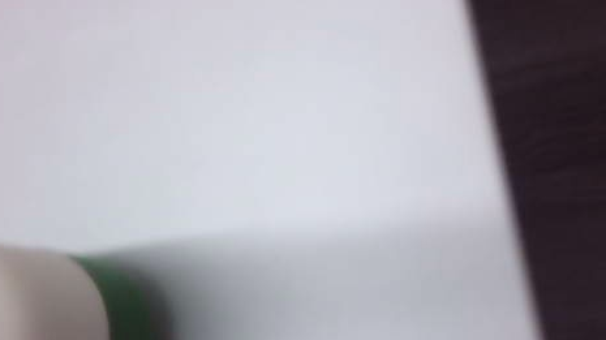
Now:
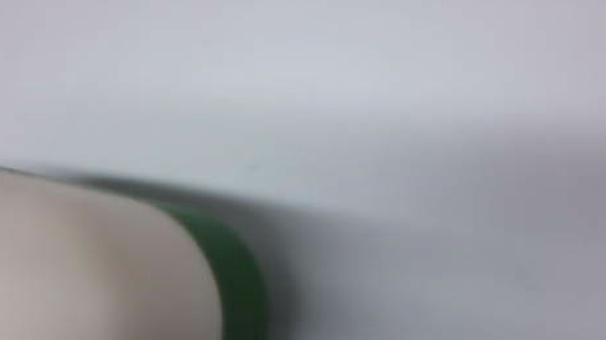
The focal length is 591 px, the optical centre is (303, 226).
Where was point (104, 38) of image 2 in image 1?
out of view
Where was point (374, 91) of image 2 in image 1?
out of view
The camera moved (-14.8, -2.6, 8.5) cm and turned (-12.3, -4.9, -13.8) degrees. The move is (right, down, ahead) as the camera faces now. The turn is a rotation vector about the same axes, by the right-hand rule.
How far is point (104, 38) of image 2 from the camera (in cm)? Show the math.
In image 1: out of view, so can't triangulate
Estimated depth ≈ 15.3 cm
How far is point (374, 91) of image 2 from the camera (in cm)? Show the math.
In image 1: out of view, so can't triangulate
Estimated depth ≈ 12.6 cm
